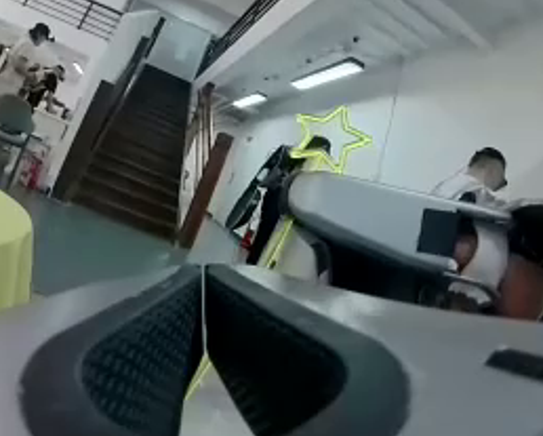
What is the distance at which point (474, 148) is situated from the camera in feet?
7.119

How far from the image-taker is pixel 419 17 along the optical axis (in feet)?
7.400

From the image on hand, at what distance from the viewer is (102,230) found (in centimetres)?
254.2

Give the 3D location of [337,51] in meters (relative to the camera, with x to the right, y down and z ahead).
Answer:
(0.786, -1.736, 3.151)

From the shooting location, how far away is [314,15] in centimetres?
230.2

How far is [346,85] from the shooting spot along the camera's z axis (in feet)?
11.891

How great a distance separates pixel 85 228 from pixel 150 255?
0.587m

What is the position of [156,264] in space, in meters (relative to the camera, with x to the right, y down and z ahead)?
(-0.886, 0.398, 2.494)

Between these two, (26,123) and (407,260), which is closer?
(407,260)

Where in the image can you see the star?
(327, 137)

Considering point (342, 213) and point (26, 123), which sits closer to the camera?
point (342, 213)

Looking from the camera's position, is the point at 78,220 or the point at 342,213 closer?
the point at 342,213

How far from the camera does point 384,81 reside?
3093 mm

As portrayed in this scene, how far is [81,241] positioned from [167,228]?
4.016 ft

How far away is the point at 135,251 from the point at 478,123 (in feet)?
9.188

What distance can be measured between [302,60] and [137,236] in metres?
2.795

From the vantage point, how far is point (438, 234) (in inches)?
5.22

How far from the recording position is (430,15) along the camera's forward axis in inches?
86.17
